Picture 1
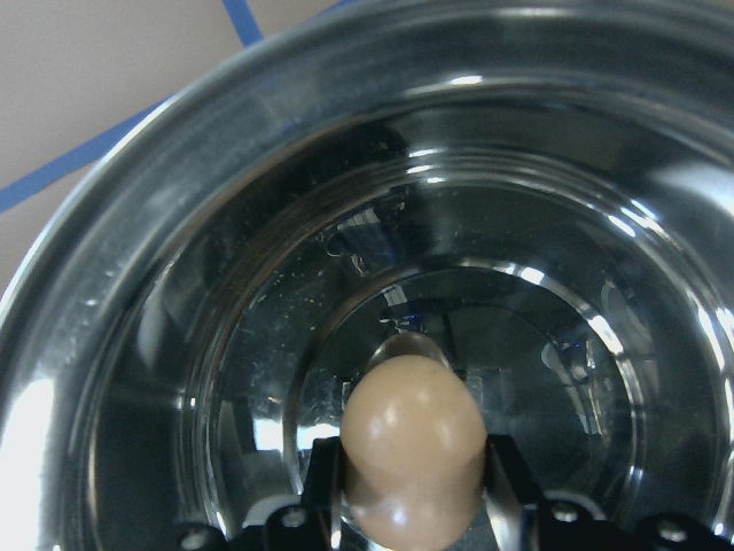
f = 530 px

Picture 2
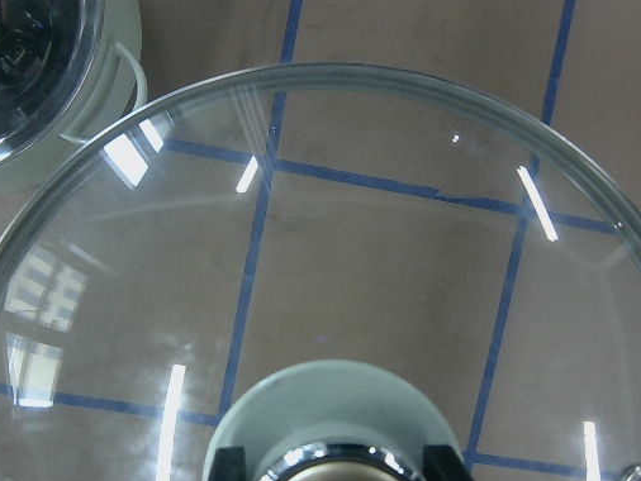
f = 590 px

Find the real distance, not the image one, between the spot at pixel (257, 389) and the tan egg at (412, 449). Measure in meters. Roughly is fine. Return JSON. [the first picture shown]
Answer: {"answer_m": 0.08}
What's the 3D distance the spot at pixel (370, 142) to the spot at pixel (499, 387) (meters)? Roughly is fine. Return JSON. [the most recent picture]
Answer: {"answer_m": 0.26}
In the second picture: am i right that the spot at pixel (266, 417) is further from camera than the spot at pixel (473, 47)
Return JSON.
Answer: {"answer": false}
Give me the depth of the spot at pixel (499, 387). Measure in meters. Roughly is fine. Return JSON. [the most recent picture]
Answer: {"answer_m": 0.55}
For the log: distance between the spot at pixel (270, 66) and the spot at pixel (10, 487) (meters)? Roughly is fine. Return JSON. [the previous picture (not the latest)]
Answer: {"answer_m": 0.11}
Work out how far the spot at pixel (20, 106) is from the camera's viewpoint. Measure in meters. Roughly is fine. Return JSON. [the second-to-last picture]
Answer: {"answer_m": 0.25}
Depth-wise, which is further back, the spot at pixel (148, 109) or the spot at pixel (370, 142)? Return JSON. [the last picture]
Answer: {"answer": "spot at pixel (370, 142)"}
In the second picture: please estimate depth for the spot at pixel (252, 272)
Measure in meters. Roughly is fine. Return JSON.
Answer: {"answer_m": 0.48}
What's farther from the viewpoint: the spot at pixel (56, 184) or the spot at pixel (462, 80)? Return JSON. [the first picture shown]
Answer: {"answer": "spot at pixel (56, 184)"}
